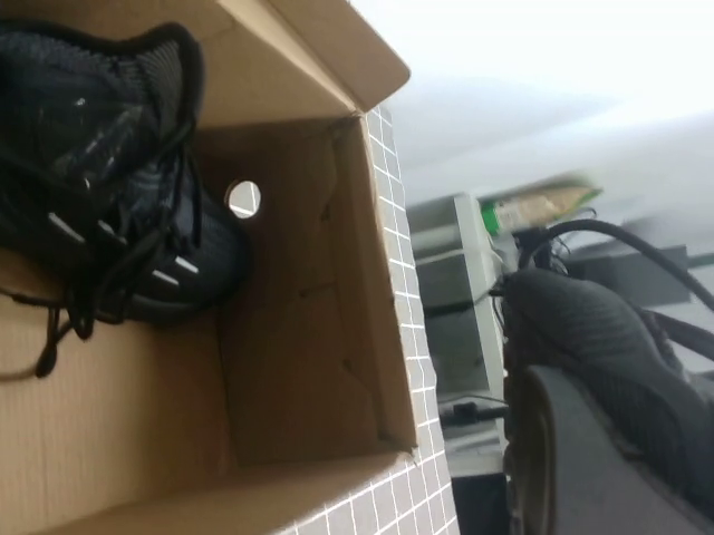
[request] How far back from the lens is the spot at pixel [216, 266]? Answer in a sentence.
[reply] The depth is 37.4 centimeters.
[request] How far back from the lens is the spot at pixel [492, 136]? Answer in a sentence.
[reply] The depth is 117.5 centimeters.
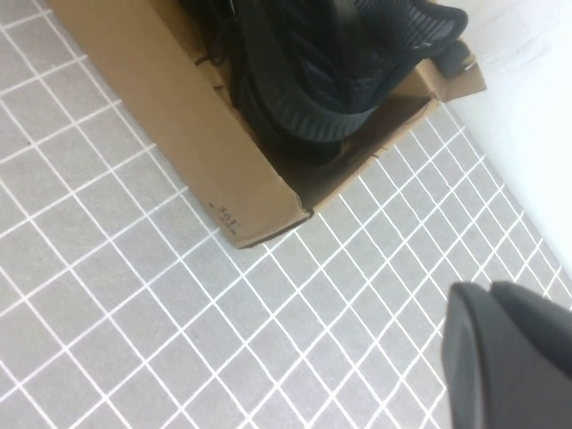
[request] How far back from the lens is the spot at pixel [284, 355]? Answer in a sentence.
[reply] The depth is 50.5 centimeters.
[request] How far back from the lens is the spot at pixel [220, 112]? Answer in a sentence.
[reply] The depth is 40.0 centimeters.
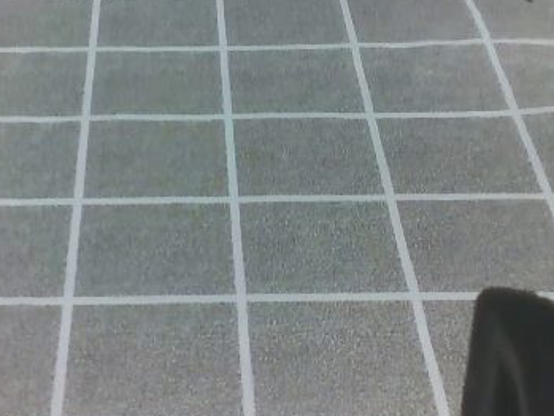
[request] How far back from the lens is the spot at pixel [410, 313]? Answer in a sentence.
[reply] The depth is 27.5 centimeters.
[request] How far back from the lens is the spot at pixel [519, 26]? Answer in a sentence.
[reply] The depth is 37.6 centimeters.
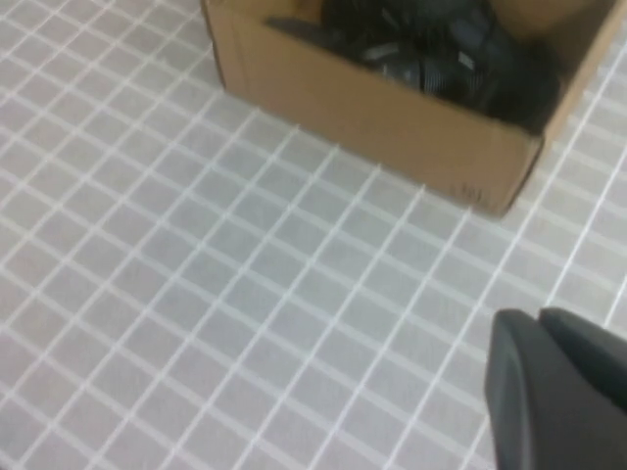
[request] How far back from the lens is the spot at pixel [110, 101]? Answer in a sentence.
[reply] The depth is 63.2 centimeters.
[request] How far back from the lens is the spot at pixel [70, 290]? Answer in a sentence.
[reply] The depth is 53.3 centimeters.
